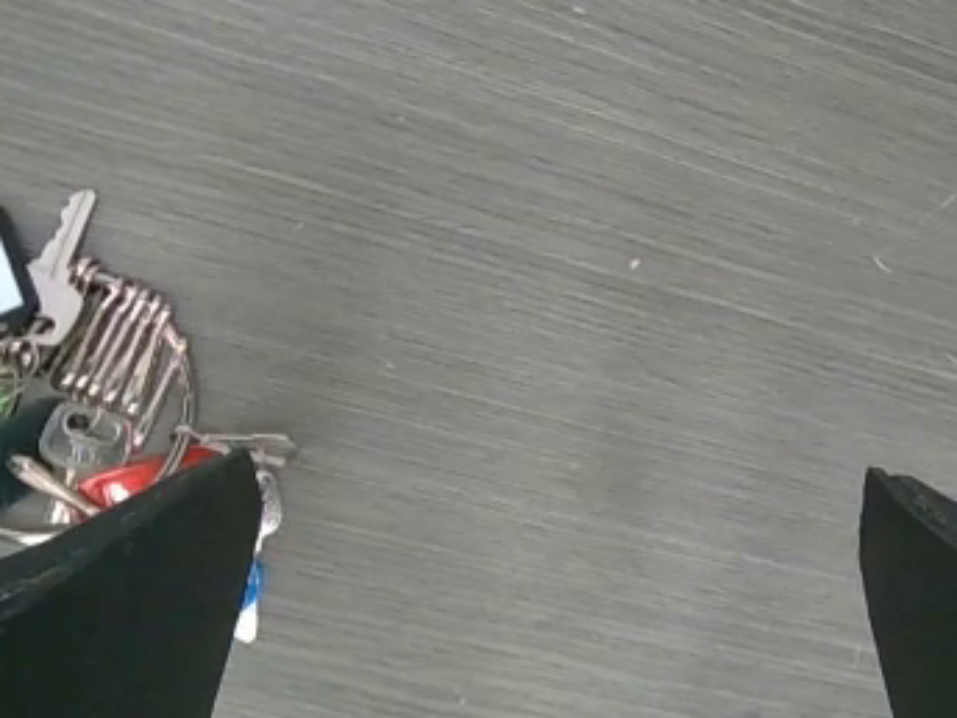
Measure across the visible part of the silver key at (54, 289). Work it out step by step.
True size: about 4.7 cm
Endpoints: (47, 349), (66, 200)
Apparent size = sqrt((66 - 47)^2 + (349 - 200)^2) = 150 px
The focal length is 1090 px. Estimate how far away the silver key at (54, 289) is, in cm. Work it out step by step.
Distance = focal length * true size / apparent size = 1090 * 4.7 / 150 = 34.2 cm
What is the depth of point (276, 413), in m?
0.344
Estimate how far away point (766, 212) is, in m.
0.393
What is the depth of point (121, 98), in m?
0.339
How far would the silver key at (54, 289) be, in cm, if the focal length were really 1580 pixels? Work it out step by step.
Distance = focal length * true size / apparent size = 1580 * 4.7 / 150 = 49.5 cm
